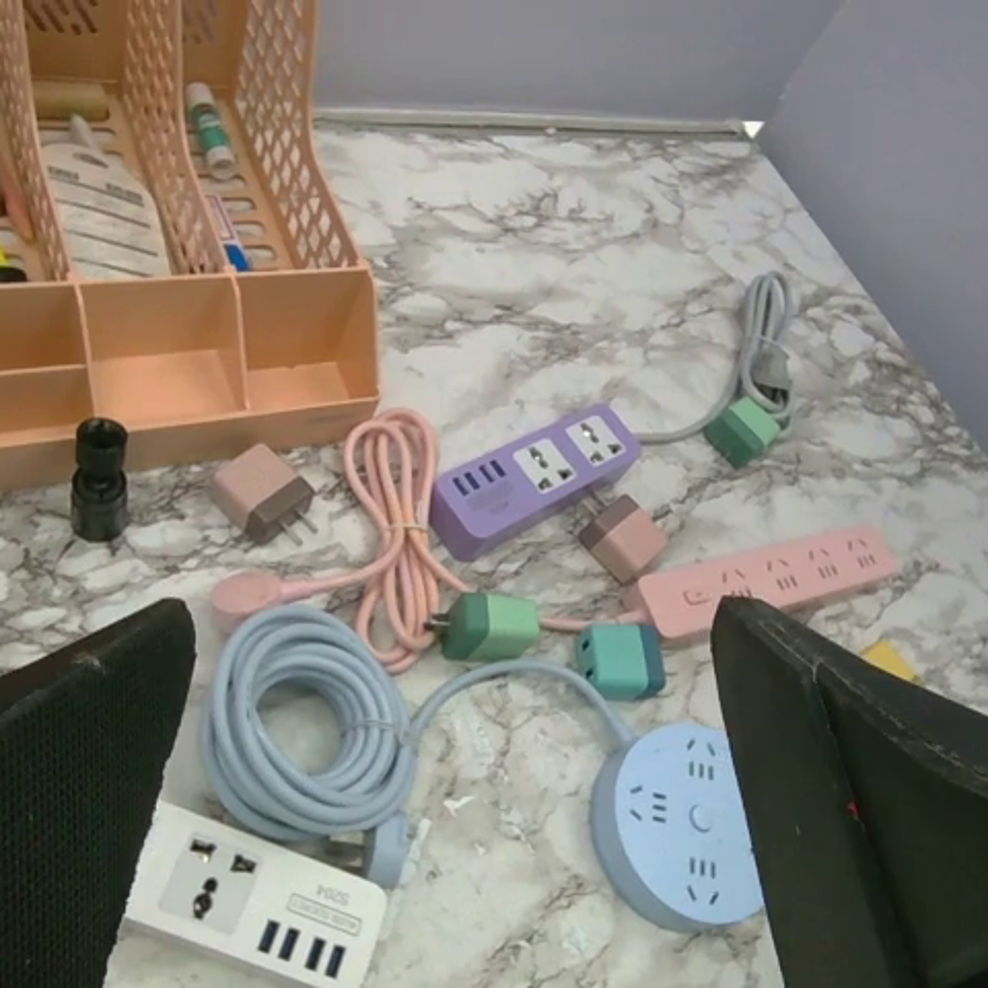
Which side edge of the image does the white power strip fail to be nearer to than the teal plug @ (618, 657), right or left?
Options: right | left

right

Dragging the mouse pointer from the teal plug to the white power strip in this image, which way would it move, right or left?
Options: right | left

left

